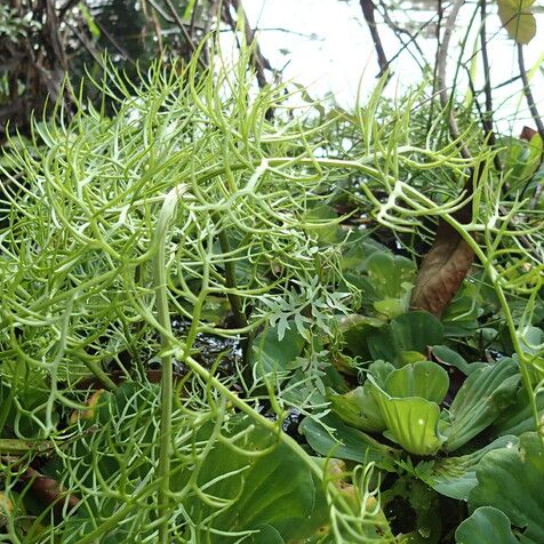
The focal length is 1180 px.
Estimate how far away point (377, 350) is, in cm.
89.2
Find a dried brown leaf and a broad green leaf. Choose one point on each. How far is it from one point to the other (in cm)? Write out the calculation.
Dried brown leaf: pixel (444, 264), depth ≈ 90.0 cm
Broad green leaf: pixel (256, 488), depth ≈ 74.6 cm
Gap in the image plane ≈ 19.8 cm
Depth gap = 90.0 - 74.6 = 15.4 cm
Straight-line distance = sqrt(gap in the image plane^2 + depth gap^2) = sqrt(19.8^2 + 15.4^2) = 25.1 cm
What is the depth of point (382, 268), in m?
0.953
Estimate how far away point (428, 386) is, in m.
0.821
